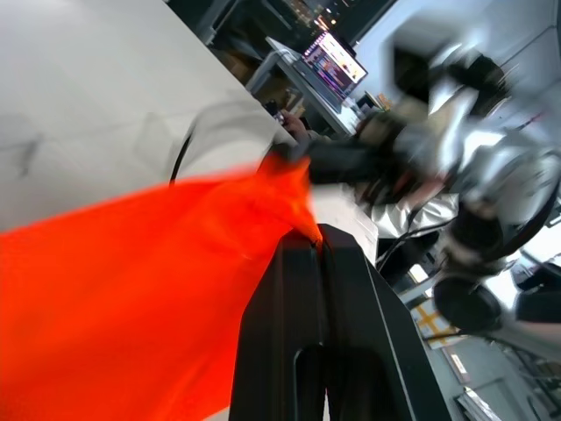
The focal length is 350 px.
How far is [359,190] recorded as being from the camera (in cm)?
21.2

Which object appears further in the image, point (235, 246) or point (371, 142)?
point (371, 142)

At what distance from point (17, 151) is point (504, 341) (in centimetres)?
45.6

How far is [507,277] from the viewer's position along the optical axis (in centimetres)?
32.1

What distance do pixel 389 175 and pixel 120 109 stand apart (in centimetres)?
31.3

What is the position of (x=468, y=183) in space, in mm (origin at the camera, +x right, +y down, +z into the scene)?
(129, -19, 237)

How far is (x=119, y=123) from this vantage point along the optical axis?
0.367 meters

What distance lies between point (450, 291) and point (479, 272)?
0.132ft

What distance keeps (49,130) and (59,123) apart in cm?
1.6

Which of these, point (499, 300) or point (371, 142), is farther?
point (499, 300)

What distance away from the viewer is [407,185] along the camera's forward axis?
0.210m

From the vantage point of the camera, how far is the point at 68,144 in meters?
0.299

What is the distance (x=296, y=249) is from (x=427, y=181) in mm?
156

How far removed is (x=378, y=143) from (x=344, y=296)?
0.510ft

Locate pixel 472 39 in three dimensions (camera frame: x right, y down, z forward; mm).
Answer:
(94, -85, 170)

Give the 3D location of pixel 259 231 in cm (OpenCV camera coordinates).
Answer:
(-0.6, 0.6, 10.6)

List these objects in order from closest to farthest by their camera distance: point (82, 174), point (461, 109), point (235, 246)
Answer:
point (235, 246) → point (461, 109) → point (82, 174)

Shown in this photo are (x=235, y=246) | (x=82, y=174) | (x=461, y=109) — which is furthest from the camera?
(x=82, y=174)

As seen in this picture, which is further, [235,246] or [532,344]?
[532,344]

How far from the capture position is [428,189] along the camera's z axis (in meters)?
0.212

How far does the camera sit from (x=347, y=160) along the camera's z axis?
19.1 cm

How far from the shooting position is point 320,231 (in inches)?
3.54

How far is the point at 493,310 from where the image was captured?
313 mm
